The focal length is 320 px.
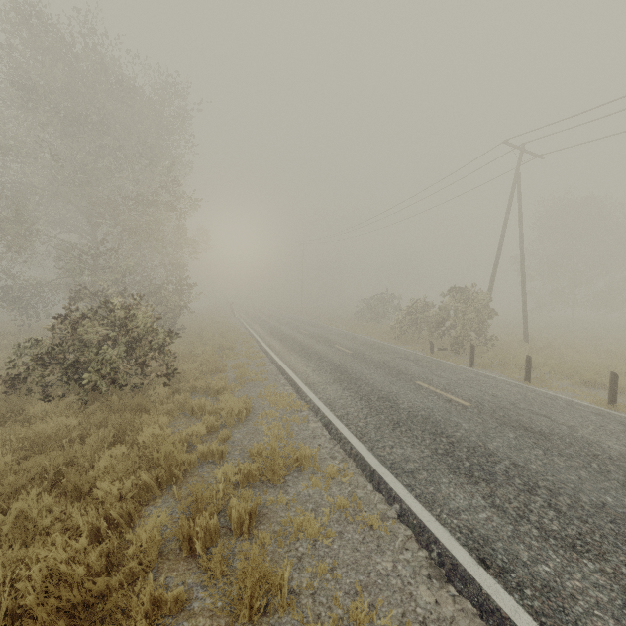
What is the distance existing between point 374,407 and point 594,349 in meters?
17.0

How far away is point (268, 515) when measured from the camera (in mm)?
4487

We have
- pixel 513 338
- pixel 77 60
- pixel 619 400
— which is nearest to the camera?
pixel 619 400

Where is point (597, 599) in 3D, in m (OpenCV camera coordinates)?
(2.77, 2.79, 3.11)

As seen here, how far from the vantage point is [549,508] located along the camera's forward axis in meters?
4.37

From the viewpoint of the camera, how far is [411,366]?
1257 centimetres

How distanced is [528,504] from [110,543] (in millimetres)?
5451

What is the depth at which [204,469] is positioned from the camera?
5.60 m

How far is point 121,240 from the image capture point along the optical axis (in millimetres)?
19486

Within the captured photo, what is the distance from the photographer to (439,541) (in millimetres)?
3902

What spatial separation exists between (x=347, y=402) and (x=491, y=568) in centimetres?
518

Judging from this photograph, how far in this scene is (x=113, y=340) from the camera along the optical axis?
927 cm

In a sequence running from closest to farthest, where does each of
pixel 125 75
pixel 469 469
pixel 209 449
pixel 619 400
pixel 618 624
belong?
pixel 618 624
pixel 469 469
pixel 209 449
pixel 619 400
pixel 125 75

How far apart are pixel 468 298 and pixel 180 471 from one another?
656 inches

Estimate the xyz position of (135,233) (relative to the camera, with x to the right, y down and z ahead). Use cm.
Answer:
(-1004, -448, 1783)

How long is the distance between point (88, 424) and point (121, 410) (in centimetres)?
101

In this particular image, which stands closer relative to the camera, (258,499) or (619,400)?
(258,499)

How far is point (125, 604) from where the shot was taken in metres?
3.22

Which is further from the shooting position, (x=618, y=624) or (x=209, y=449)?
(x=209, y=449)

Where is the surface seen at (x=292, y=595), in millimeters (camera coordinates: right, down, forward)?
(-211, 2948, 3312)

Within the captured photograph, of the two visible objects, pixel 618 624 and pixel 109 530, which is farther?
pixel 109 530

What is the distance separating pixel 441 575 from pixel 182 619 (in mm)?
2726

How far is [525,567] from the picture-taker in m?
3.49
